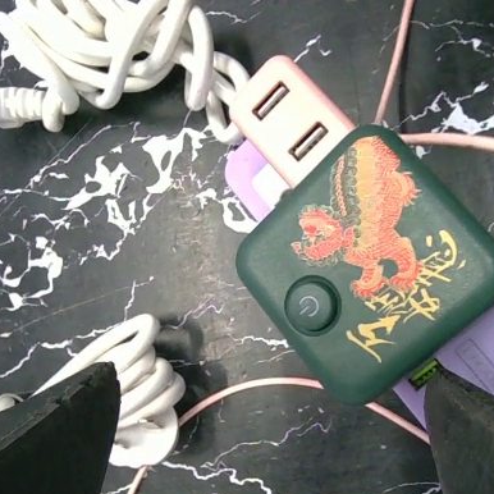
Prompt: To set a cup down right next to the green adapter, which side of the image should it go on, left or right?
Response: right

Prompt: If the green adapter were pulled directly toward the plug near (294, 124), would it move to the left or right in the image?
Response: left

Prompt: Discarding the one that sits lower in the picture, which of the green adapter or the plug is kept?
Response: the plug

